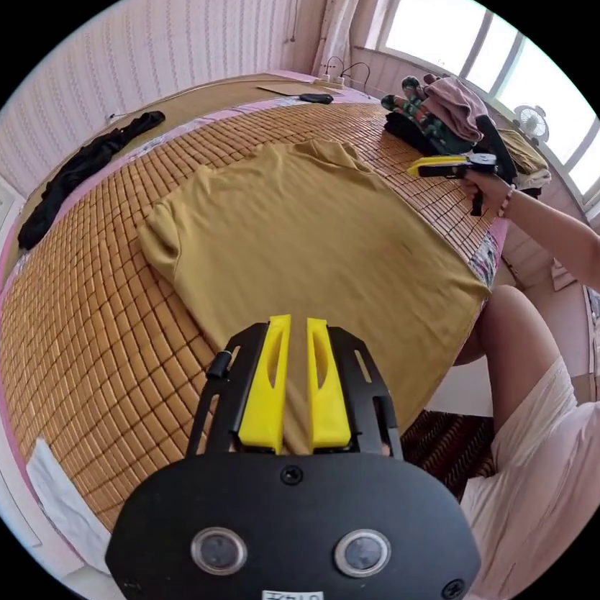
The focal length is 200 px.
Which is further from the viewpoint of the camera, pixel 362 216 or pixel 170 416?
pixel 362 216

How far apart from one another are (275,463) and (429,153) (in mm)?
925

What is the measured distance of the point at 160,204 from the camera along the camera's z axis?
0.314 m

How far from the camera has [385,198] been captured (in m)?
0.403

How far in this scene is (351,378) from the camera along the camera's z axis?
7.9 cm

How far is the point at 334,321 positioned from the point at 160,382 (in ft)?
0.857

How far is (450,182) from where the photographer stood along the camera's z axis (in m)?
0.514

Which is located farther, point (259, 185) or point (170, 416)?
point (259, 185)

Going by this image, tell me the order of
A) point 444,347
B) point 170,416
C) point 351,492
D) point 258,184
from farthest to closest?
1. point 258,184
2. point 444,347
3. point 170,416
4. point 351,492

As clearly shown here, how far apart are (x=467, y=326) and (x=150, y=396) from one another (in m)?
0.553

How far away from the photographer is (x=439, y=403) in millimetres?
787

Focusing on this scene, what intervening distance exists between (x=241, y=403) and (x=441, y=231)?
520 mm

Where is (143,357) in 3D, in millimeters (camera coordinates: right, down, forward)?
(-227, 78, 234)

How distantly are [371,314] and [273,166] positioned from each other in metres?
0.390

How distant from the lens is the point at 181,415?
0.212m

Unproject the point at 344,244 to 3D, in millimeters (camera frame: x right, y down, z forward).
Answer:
(76, -95, 340)

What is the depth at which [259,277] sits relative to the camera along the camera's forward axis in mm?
300

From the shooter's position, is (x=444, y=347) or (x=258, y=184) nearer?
(x=444, y=347)

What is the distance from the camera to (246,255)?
31.3 cm

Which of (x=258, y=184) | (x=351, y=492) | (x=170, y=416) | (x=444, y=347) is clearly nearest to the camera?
(x=351, y=492)

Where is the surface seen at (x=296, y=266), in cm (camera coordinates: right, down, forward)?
(-0.6, -5.2, 31.4)

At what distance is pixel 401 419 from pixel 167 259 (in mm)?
443

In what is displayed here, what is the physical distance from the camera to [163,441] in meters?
0.195
